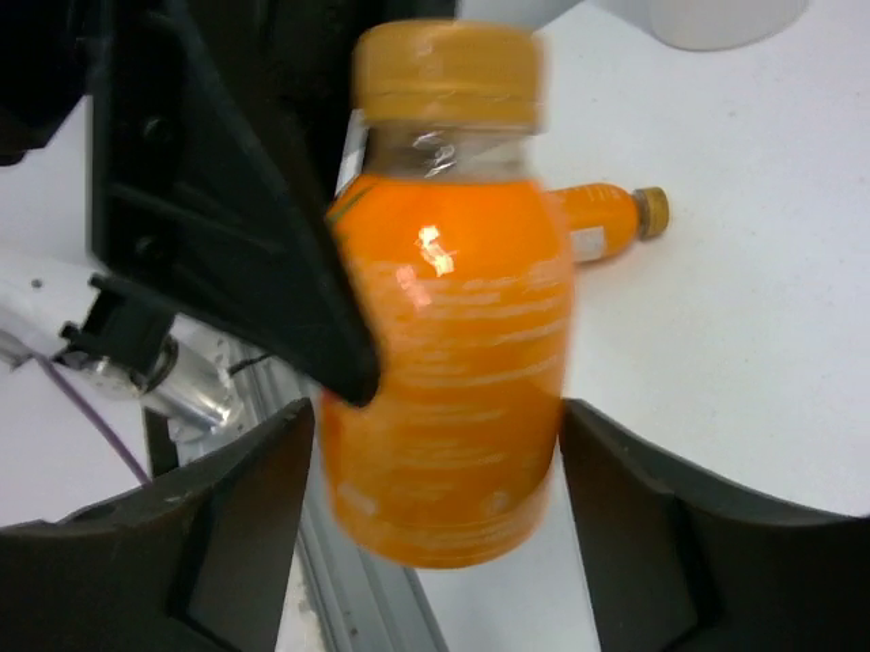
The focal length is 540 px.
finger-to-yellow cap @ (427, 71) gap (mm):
86
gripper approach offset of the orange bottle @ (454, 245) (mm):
8
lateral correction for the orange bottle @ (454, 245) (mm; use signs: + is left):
-5
